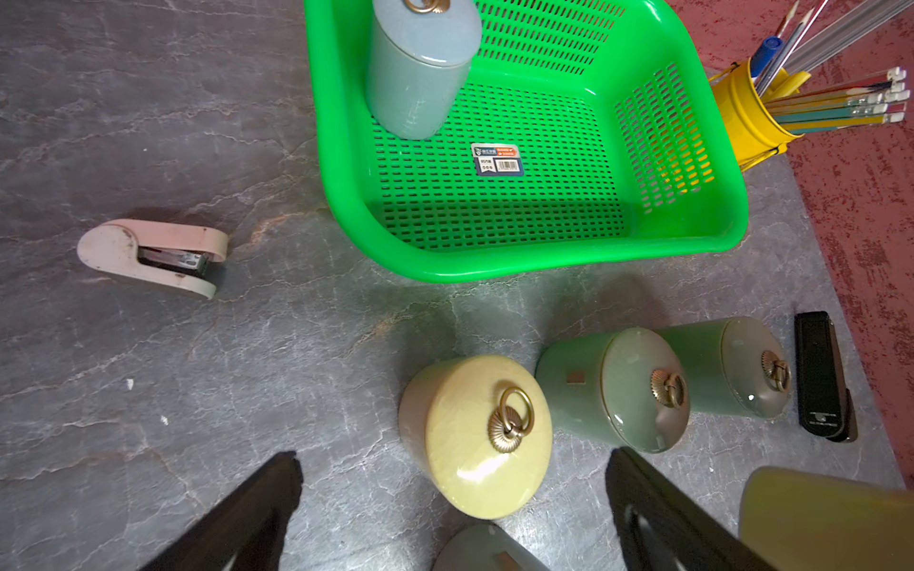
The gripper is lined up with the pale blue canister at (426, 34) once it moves 18mm left and 131mm up.
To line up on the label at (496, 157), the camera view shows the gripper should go up.
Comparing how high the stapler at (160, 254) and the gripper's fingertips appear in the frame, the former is higher.
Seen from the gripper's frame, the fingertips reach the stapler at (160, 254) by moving 181mm left, 13mm up and 122mm forward.
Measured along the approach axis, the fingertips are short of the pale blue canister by 202mm.
